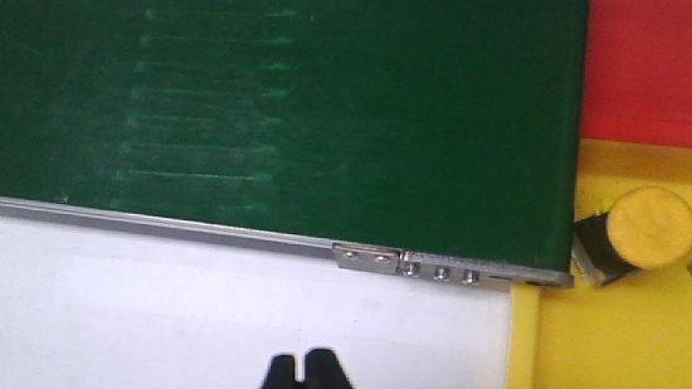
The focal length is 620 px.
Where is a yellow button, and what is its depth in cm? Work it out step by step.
Pixel: (649, 222)
Edge pixels: (612, 246), (690, 207)
Span in pixels = √((690 - 612)² + (246 - 207)²) = 87 px
Real span ≈ 3.8 cm
Depth = focal length · real span / span in pixels = 620 · 3.8 / 87 = 27.1 cm
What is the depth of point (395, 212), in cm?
30.0
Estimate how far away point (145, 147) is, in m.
0.32
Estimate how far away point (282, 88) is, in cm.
31.7
